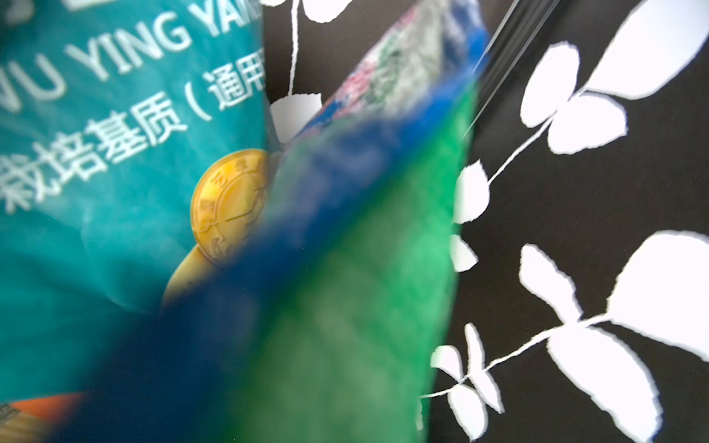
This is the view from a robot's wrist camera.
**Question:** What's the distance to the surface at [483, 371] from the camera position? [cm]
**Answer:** 39.8 cm

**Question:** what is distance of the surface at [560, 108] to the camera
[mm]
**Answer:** 300 mm

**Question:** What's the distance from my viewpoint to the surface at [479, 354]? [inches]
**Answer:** 15.9 in

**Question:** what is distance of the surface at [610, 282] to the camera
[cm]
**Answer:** 25.9 cm

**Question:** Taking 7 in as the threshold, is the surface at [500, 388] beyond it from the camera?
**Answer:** yep

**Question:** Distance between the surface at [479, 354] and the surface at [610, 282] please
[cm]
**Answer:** 21.1 cm

